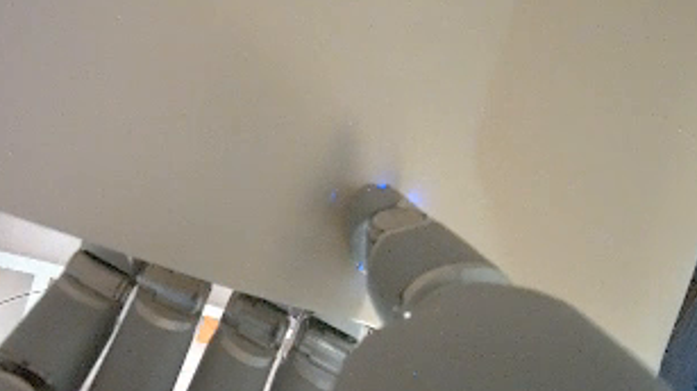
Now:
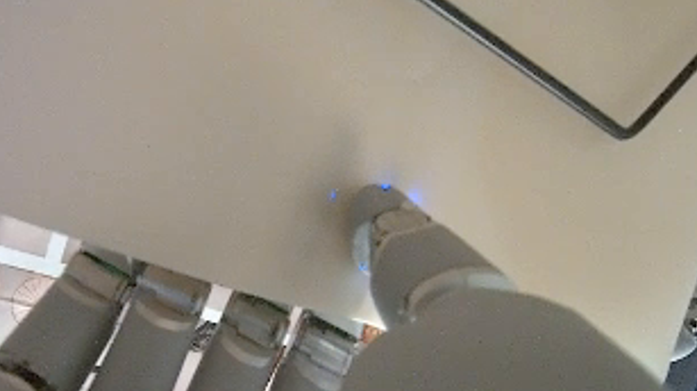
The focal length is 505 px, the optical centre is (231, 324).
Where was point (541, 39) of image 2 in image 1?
out of view
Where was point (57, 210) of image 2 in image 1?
moved
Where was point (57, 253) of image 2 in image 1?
hidden
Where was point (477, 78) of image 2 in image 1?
out of view
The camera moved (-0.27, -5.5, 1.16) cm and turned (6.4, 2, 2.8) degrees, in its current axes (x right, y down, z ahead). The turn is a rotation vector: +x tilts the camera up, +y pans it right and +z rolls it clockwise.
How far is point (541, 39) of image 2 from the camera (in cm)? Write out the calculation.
Match in image 1: out of view, so can't triangulate
Depth by eye ≈ 14.8 cm
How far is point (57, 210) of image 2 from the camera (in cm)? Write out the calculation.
Match in image 1: it moved, so can't triangulate
Depth by eye ≈ 11.7 cm
